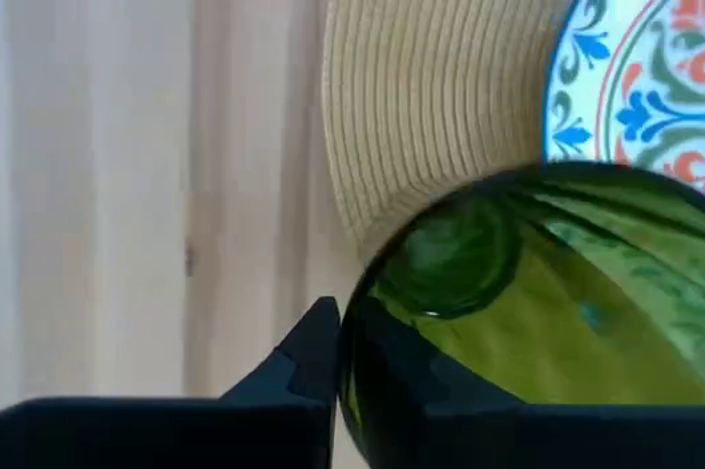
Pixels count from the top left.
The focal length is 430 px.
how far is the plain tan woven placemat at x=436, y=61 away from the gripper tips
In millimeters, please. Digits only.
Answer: 132
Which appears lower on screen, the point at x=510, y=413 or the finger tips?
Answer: the point at x=510, y=413
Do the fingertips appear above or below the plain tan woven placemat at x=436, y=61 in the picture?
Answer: below
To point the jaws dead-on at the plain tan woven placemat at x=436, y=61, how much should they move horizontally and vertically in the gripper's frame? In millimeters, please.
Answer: right: 46; up: 66
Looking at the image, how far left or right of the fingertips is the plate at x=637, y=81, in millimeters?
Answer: right: 128
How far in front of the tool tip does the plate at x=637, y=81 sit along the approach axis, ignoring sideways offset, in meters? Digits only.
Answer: 0.094
